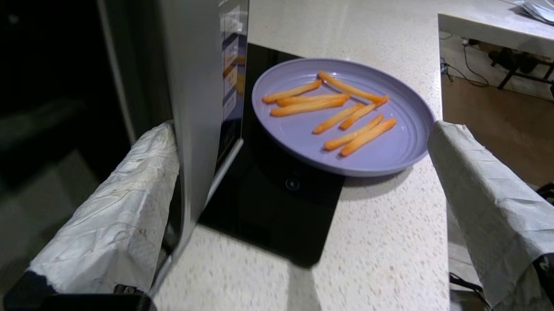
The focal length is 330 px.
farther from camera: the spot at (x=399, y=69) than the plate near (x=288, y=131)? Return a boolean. True
